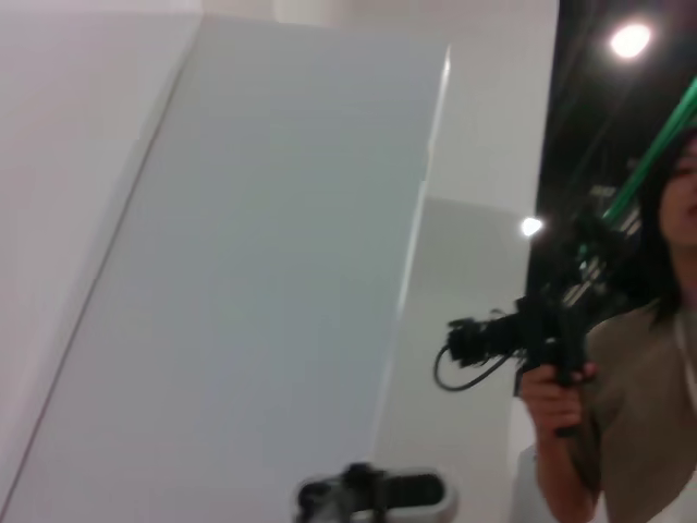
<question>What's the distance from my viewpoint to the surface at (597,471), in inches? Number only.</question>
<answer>40.0</answer>
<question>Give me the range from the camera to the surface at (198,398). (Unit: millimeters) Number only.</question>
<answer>771</answer>
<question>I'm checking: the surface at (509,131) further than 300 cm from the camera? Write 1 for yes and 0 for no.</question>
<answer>0</answer>
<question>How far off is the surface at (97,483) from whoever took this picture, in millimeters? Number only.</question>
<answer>739</answer>
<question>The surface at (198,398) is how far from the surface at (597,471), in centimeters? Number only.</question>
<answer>62.6</answer>
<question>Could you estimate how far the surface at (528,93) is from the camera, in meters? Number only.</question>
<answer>2.116</answer>
